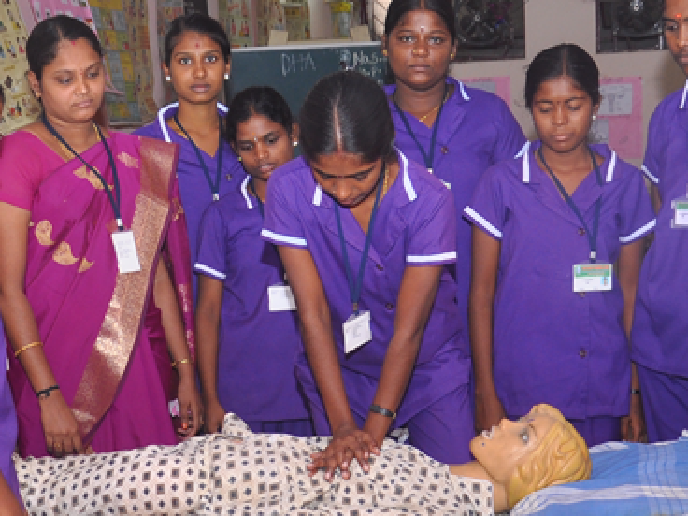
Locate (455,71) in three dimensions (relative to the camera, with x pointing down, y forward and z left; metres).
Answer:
(-1.35, 7.88, -0.80)

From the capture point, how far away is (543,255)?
2.76 metres

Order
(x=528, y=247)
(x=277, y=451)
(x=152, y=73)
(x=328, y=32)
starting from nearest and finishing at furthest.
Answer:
(x=277, y=451) → (x=528, y=247) → (x=152, y=73) → (x=328, y=32)

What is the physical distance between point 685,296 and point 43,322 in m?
1.54

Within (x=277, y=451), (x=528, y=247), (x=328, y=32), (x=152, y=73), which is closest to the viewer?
(x=277, y=451)

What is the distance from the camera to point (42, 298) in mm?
2526

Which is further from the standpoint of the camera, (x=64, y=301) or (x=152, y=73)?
(x=152, y=73)

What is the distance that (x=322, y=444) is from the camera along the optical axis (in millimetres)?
2445

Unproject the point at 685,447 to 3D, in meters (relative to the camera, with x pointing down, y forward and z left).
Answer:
(0.43, 2.42, -0.76)

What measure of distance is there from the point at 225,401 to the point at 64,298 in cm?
67

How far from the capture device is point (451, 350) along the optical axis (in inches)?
104

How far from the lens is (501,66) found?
25.5 feet

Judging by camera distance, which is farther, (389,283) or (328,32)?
(328,32)

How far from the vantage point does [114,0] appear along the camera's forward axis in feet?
16.5

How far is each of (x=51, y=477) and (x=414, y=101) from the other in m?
1.46

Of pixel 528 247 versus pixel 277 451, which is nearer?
pixel 277 451

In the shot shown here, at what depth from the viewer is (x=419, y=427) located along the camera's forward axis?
2636 millimetres

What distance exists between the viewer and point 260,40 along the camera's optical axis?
702 centimetres

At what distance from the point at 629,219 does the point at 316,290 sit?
845 millimetres

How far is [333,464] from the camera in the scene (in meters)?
2.27

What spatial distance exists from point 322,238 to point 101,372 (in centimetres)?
63

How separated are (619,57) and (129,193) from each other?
222 inches

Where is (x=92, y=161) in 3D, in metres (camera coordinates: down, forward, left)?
(-0.24, 2.60, 0.62)
